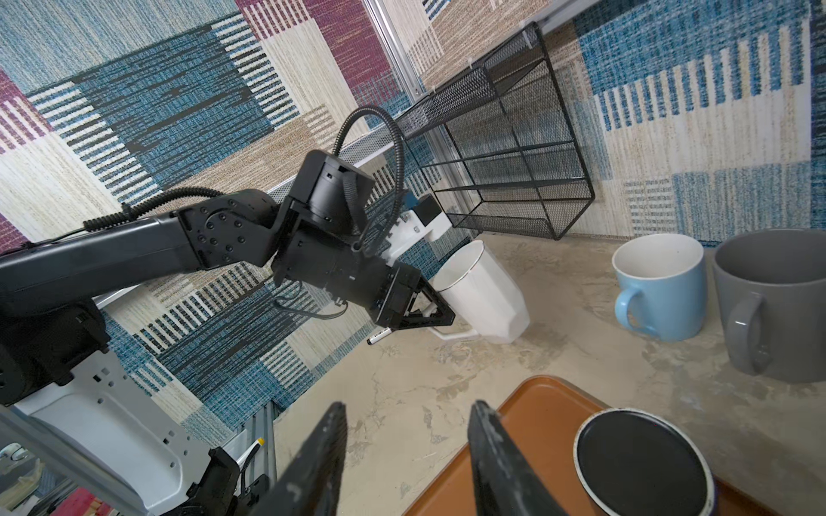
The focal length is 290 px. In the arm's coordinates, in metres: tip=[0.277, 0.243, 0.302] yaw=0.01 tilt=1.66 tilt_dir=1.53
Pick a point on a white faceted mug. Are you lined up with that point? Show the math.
White faceted mug: pixel (483, 290)
Going straight down, the gripper lands: below the picture
Error right in the picture ≈ 0.044 m
Error up in the picture ≈ 0.224 m
Picture right, in the arm's axes = (cos(yaw), sin(yaw)) = (cos(0.01), sin(0.01)) = (1.000, 0.010)
Picture up, in the arm's axes = (-sin(yaw), cos(yaw)) = (-0.010, 1.000)
Move = error right · picture right + error up · picture up = 0.044 · (1.000, 0.010) + 0.224 · (-0.010, 1.000) = (0.042, 0.224) m
Target = tip + move = (0.277, 0.243) + (0.042, 0.224) = (0.319, 0.467) m
Length of the move = √(0.042² + 0.224²) = 0.228 m
Lined up (within 0.02 m)? 0.228 ≥ 0.02, so no
